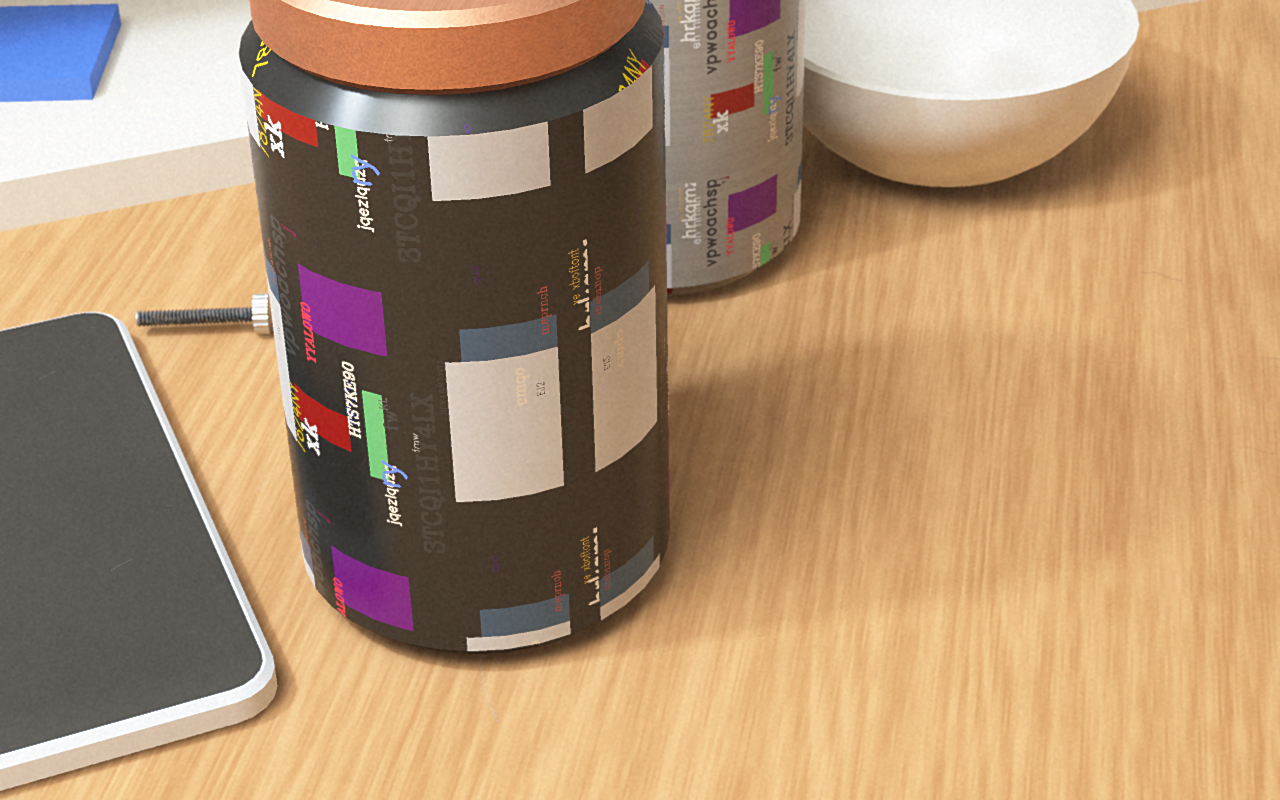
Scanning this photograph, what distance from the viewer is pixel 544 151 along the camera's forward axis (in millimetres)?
385

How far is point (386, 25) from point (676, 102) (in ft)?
0.515

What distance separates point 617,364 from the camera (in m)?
0.420

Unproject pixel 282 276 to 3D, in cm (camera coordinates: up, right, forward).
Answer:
(2.2, -6.4, 41.4)

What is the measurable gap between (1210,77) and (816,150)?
4.69 inches

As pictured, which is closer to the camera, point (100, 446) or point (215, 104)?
point (100, 446)

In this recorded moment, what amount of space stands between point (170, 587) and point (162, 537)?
0.65 inches

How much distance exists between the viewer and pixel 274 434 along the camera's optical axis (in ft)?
1.680

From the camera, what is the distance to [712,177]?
1.751ft

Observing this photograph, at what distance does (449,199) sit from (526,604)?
0.293 feet

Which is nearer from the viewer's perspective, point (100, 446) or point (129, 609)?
point (129, 609)

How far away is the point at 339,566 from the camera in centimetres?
44.4

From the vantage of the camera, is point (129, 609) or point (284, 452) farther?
point (284, 452)

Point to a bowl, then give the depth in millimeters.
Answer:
(960, 64), 635 millimeters

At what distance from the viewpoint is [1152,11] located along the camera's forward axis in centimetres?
68.2

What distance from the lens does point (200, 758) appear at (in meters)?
0.427

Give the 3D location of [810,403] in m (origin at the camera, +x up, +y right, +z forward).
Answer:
(-0.001, 0.038, 0.518)

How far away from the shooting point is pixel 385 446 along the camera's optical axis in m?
0.417
